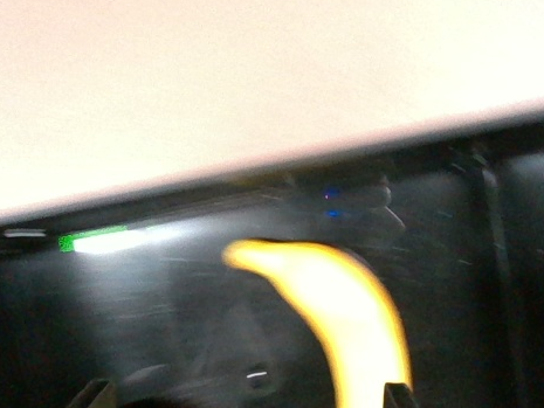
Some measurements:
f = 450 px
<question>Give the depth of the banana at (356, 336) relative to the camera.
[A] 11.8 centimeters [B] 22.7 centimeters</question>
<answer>B</answer>
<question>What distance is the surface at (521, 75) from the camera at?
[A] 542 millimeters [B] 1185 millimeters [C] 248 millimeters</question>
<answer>C</answer>
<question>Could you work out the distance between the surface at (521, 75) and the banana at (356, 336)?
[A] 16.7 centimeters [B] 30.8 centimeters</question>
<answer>A</answer>
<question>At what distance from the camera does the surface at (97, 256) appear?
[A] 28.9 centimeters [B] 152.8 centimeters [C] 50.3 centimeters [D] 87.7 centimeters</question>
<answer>A</answer>
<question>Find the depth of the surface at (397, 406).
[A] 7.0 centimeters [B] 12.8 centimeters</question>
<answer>B</answer>
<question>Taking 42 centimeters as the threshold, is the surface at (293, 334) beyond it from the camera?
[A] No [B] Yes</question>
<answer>A</answer>
